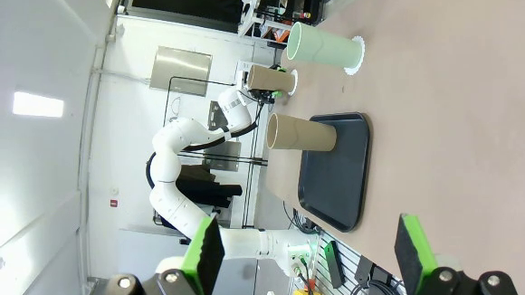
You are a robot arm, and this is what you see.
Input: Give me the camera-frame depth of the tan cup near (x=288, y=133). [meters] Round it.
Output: Approximately 0.74 m
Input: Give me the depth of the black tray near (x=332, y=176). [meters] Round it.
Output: Approximately 0.79 m
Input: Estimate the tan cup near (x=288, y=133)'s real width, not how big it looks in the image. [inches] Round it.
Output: Approximately 3 in
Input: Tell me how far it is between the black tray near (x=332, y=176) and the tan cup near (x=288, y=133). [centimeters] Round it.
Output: Approximately 16 cm
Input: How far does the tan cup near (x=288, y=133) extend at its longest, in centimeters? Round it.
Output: Approximately 17 cm
